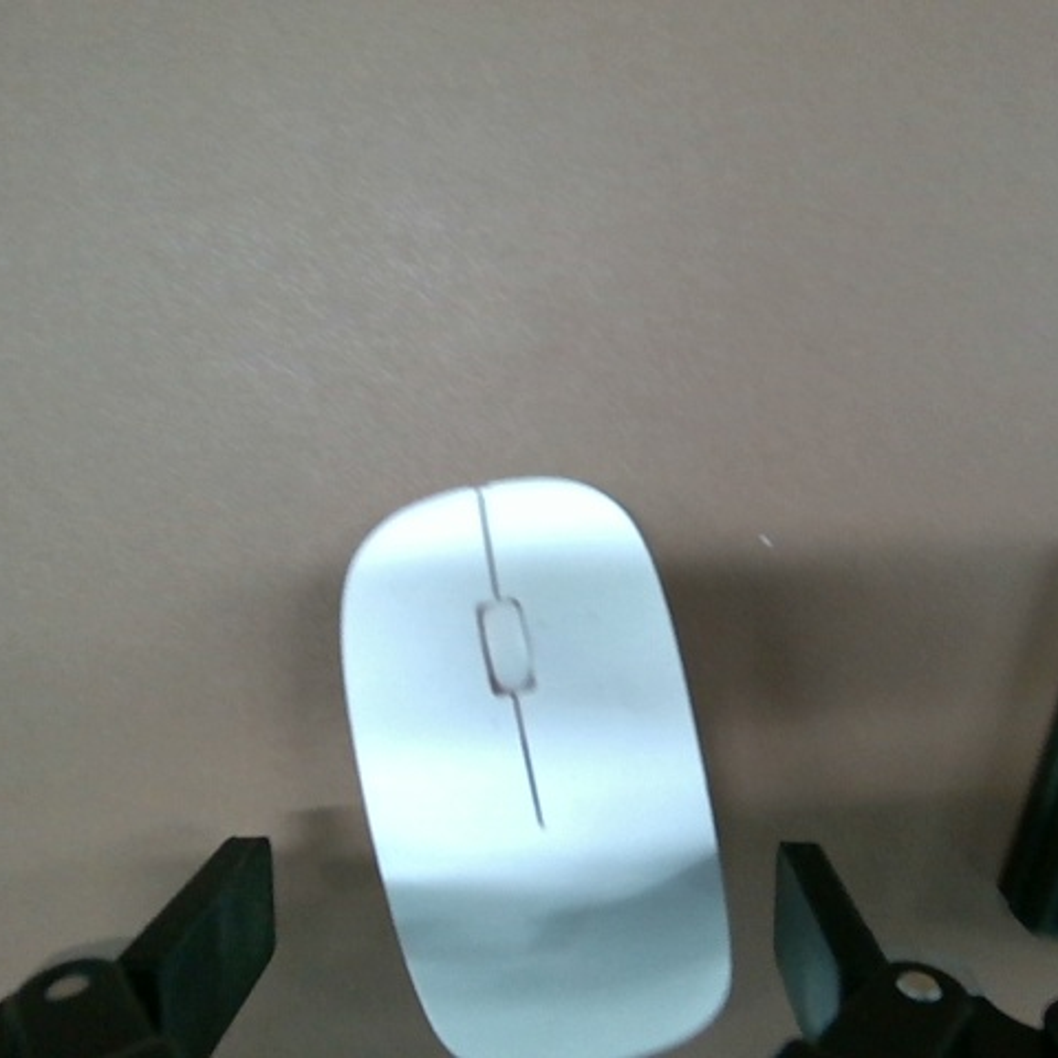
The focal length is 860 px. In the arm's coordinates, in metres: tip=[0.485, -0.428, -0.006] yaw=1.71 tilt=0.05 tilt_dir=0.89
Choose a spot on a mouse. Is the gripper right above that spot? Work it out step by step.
Mouse: pixel (532, 752)
Where the gripper would land: (526, 861)
Error right in the picture ≈ 0.002 m
Error up in the picture ≈ 0.027 m
Picture right, in the arm's axes = (cos(yaw), sin(yaw)) = (cos(1.71), sin(1.71)) = (-0.139, 0.990)
Picture up, in the arm's axes = (-sin(yaw), cos(yaw)) = (-0.990, -0.139)
Move = error right * picture right + error up * picture up = 0.002 * (-0.139, 0.990) + 0.027 * (-0.990, -0.139) = (-0.027, -0.002) m
Target = tip + move = (0.485, -0.428) + (-0.027, -0.002) = (0.458, -0.430) m
Distance to move = sqrt((-0.027)^2 + (-0.002)^2) = 0.027 m
Lined up (within 0.02 m)? 0.027 >= 0.02, so no
